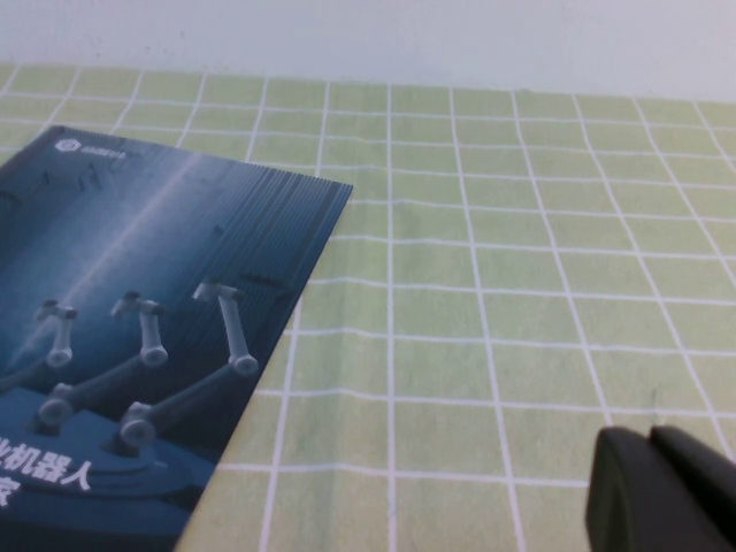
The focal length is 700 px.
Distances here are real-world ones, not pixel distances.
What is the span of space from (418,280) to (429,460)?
11.7cm

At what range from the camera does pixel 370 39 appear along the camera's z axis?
21.40 inches

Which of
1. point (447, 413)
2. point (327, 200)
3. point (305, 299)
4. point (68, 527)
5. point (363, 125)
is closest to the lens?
point (68, 527)

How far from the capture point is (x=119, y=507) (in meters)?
0.261

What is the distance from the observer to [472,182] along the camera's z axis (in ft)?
1.494

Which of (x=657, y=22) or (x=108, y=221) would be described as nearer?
(x=108, y=221)

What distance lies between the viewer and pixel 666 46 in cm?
54.3

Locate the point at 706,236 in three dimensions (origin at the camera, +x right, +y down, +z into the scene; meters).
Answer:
(0.204, -0.033, 0.422)

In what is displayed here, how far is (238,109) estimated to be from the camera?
20.15 inches

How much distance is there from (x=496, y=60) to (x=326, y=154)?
17.7cm

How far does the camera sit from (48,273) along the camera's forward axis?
357 millimetres

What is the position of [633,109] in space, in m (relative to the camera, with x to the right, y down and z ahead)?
(0.209, -0.142, 0.549)

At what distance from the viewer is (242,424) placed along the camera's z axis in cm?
29.4

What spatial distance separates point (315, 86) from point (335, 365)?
11.73 inches

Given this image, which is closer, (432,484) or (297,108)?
(432,484)

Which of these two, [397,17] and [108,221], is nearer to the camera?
[108,221]

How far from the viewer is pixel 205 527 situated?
25.8 centimetres

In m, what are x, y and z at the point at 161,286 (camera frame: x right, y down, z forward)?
(-0.104, -0.002, 0.355)

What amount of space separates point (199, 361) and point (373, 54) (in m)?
0.329

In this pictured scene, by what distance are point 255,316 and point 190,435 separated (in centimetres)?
7.5

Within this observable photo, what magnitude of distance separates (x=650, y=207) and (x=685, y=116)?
0.487ft

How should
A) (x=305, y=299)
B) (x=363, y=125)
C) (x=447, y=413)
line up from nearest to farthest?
1. (x=447, y=413)
2. (x=305, y=299)
3. (x=363, y=125)

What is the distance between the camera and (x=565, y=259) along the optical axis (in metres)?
0.397
